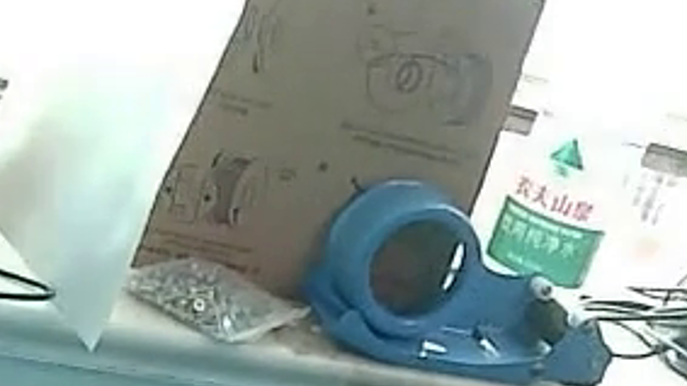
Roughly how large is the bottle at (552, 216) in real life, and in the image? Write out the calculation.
Real size ≈ 6.7 cm
Edge pixels: (533, 273), (578, 145)
Size in the image = sqrt((578 - 533)^2 + (273 - 145)^2) = 136 px
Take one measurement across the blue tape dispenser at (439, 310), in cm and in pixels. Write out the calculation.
Real size ≈ 11.5 cm
Edge pixels: (332, 221), (526, 382)
Size in the image = sqrt((526 - 332)^2 + (382 - 221)^2) = 252 px
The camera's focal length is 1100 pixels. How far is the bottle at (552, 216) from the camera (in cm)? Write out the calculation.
Depth = focal length * real size / size in the image = 1100 * 6.7 / 136 = 54.2 cm
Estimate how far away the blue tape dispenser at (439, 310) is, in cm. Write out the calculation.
Depth = focal length * real size / size in the image = 1100 * 11.5 / 252 = 50.2 cm
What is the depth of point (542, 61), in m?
0.553
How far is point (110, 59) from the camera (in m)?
0.477
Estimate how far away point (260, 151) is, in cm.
50.3
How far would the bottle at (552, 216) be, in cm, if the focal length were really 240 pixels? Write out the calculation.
Depth = focal length * real size / size in the image = 240 * 6.7 / 136 = 11.8 cm
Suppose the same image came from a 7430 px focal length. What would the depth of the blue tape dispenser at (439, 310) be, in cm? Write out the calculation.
Depth = focal length * real size / size in the image = 7430 * 11.5 / 252 = 339.1 cm
